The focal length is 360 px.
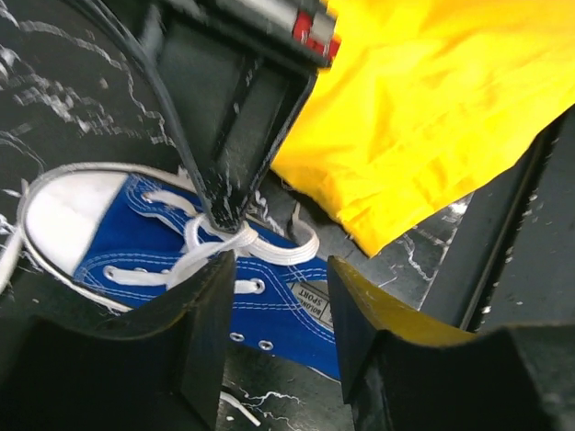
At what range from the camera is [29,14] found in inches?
10.97

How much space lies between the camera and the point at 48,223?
0.682ft

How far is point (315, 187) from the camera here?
23.5 centimetres

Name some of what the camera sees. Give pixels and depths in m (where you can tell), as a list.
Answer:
- shoe (157, 237): 0.211 m
- lace (268, 246)

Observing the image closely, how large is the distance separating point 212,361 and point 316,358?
4.26 inches

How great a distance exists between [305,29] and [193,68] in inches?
1.73

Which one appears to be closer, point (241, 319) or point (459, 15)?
point (241, 319)

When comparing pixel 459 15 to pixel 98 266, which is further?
pixel 459 15

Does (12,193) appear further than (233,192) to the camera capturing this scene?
Yes

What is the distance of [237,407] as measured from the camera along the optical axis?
9.20 inches

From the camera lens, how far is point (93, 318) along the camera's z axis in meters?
0.236

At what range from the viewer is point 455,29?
0.907 feet

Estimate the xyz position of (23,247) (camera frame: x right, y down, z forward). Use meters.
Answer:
(-0.179, 0.022, 0.240)

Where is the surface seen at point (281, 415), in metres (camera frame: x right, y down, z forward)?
(-0.004, 0.133, 0.235)

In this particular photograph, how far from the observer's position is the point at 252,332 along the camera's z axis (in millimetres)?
201

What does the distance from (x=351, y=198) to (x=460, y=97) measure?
109 mm

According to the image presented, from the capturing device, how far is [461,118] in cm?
24.1

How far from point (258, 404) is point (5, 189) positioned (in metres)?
0.230
